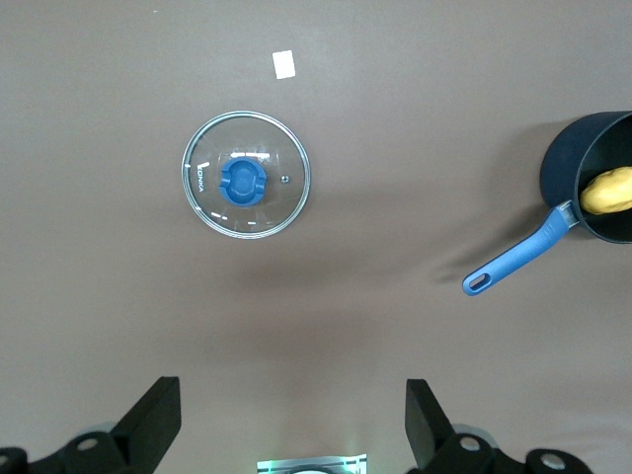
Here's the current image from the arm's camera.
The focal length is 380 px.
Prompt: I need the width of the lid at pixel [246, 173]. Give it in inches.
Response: 6.7 inches.

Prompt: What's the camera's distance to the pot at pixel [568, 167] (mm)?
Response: 481 millimetres.

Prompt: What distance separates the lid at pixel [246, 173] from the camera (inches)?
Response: 18.6 inches.

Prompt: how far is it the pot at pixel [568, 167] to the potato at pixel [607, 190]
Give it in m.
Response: 0.057 metres.

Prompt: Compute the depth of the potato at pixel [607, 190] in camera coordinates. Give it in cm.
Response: 47.9 centimetres.

